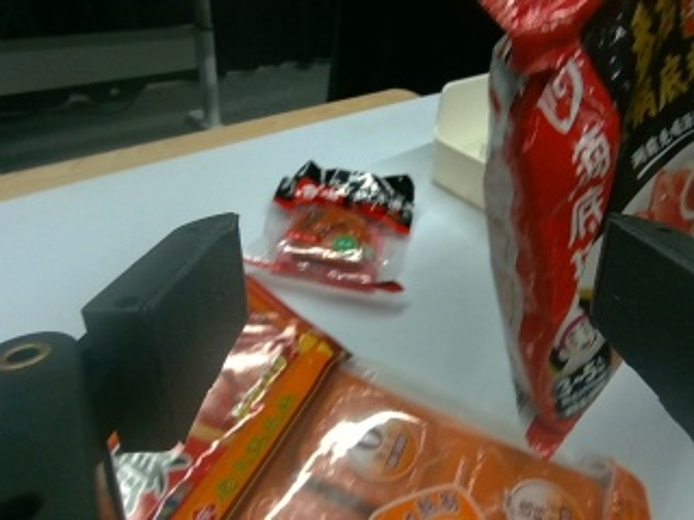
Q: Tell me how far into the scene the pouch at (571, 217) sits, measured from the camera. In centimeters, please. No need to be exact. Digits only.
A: 14
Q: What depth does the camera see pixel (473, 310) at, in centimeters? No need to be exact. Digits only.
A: 33
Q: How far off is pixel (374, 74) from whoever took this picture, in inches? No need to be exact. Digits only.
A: 57
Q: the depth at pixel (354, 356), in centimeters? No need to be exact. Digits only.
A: 28
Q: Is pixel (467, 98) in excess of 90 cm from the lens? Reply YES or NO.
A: NO
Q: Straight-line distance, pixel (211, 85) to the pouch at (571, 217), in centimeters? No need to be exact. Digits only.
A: 192
